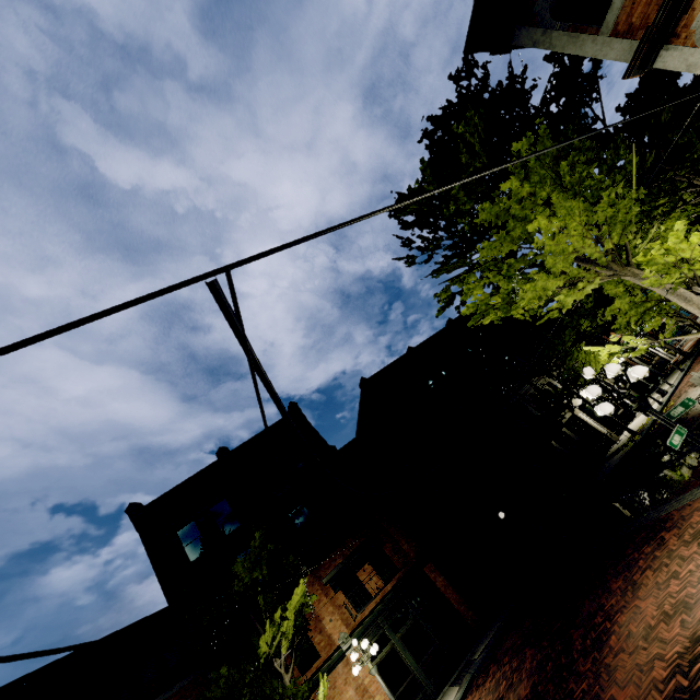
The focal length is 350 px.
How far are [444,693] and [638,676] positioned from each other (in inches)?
454

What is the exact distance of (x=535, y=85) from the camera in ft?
62.6

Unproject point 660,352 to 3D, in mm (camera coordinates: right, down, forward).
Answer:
(26398, 233, 29797)

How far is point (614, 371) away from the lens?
6781 millimetres

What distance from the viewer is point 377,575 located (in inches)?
684

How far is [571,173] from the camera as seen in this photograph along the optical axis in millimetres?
7711

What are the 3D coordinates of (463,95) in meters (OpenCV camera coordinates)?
(4.69, -10.55, 14.52)

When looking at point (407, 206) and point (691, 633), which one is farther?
point (407, 206)

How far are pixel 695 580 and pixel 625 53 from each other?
33.0 ft

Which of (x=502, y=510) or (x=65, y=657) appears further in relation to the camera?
(x=502, y=510)

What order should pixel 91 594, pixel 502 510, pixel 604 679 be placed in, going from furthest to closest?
pixel 91 594, pixel 502 510, pixel 604 679

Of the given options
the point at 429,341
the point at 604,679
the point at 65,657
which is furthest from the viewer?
the point at 429,341

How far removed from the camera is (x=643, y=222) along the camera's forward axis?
13492 mm

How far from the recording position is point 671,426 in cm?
647

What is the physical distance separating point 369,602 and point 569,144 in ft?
58.9

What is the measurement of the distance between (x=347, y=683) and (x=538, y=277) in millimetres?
17526

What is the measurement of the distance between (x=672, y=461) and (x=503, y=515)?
28.7 feet

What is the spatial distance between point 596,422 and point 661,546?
17.7 m

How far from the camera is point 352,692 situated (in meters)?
14.4

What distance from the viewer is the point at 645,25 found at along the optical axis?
19.8 feet

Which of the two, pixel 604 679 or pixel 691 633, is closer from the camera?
pixel 691 633

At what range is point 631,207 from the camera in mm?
6785

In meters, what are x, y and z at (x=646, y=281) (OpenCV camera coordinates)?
(5.28, -1.22, 6.23)
